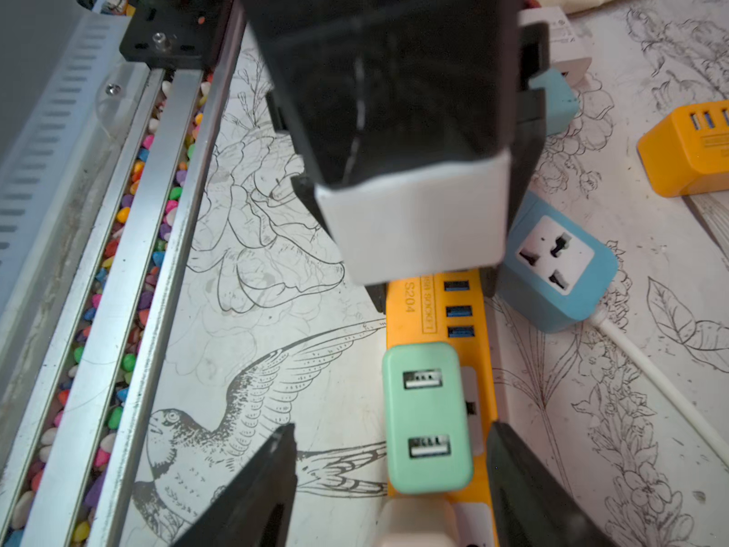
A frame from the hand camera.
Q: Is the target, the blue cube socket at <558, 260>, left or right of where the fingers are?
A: right
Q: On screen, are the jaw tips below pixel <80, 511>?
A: no
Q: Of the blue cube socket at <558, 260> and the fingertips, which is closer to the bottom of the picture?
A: the fingertips
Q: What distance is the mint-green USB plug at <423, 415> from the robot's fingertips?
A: 0.5 in
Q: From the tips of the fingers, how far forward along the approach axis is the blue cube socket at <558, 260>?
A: 3.5 in
